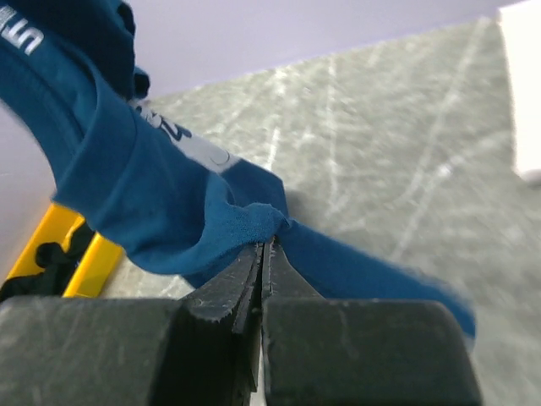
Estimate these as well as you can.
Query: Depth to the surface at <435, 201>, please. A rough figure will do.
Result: 39 centimetres
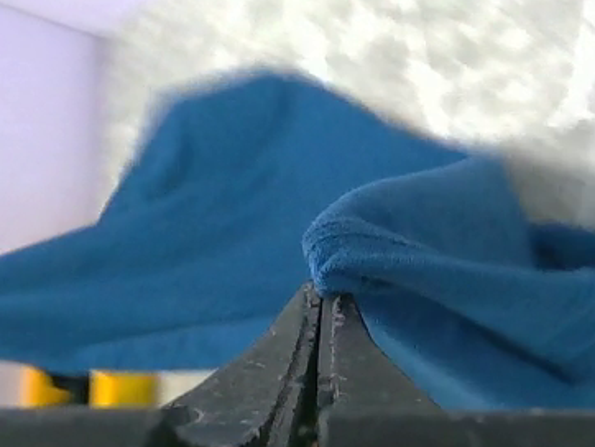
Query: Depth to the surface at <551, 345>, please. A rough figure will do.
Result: 22 centimetres
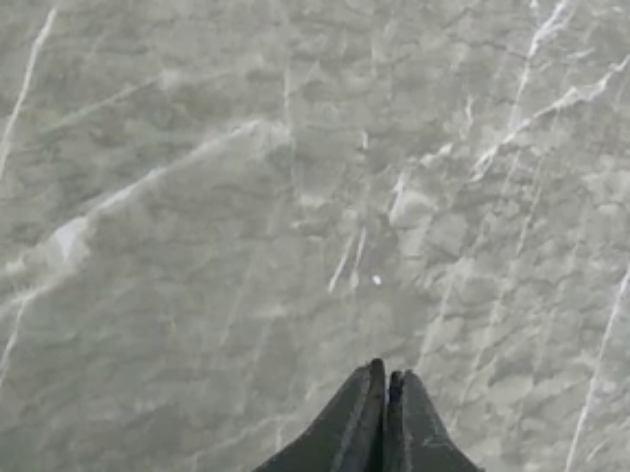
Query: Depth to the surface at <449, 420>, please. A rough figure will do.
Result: 37 centimetres
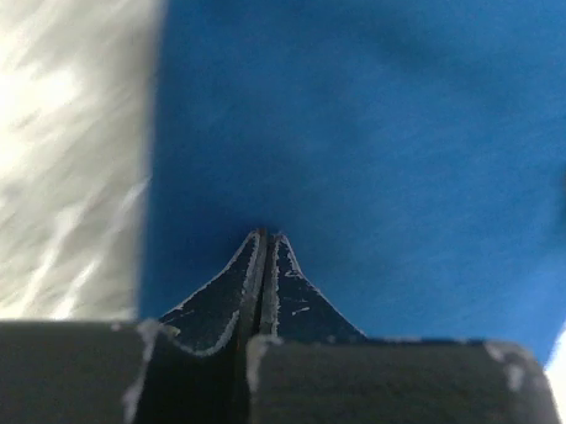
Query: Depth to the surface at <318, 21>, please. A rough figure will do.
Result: 14 centimetres
